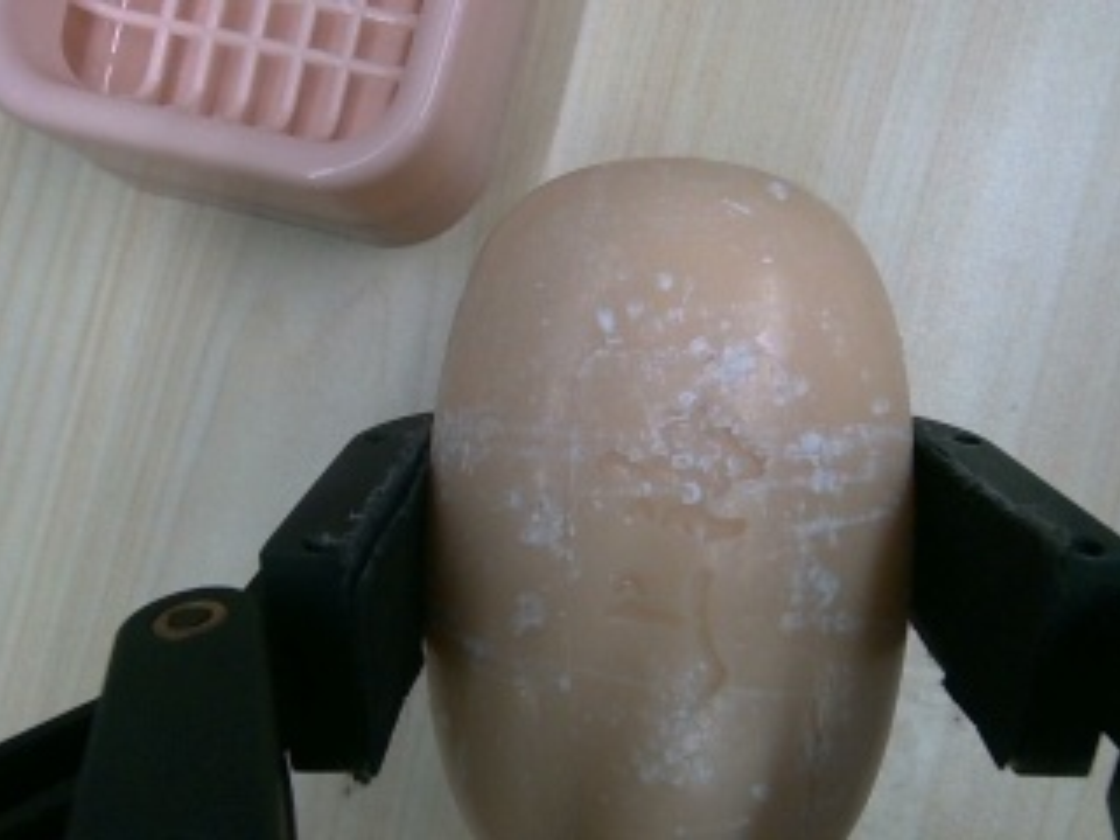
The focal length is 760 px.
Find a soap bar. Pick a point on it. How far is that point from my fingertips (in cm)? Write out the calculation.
Where the fingertips would meet: pixel (660, 470), depth: about 11.4 cm
Soap bar: pixel (670, 446), depth: about 7.4 cm
Forward = object depth - fingertip depth = 7.4 - 11.4 = -4.0 cm
Right of the fingertips: about -0.2 cm
Down from the fingertips: about -0.5 cm
Straight-line distance = sqrt(forward^2 + right^2 + down^2) = sqrt((-4.0)^2 + (-0.2)^2 + (-0.5)^2) = 4.0 cm
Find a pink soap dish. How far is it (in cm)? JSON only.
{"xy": [299, 110], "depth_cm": 12.5}
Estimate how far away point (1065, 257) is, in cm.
14.6
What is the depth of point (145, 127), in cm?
12.3
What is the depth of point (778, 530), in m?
0.075
